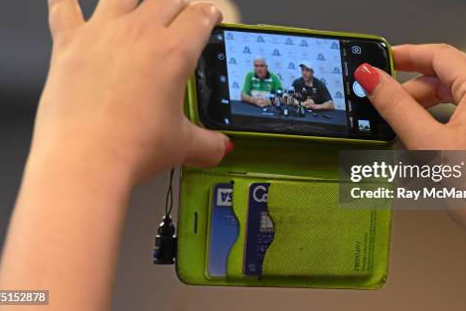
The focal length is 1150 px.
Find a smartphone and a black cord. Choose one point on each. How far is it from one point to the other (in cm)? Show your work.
Smartphone: at (289, 81), depth: about 68.8 cm
Black cord: at (166, 232), depth: about 67.5 cm
Gap in the image plane: about 11.4 cm
Depth gap = 68.8 - 67.5 = 1.3 cm
Distance = sqrt(gap in the image plane^2 + depth gap^2) = sqrt(11.4^2 + 1.3^2) = 11.5 cm
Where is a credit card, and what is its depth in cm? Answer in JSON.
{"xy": [257, 230], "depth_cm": 68.2}
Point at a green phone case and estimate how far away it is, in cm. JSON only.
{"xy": [291, 209], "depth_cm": 68.6}
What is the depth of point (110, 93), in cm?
50.6
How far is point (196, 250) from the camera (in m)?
0.674
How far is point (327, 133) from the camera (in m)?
0.681
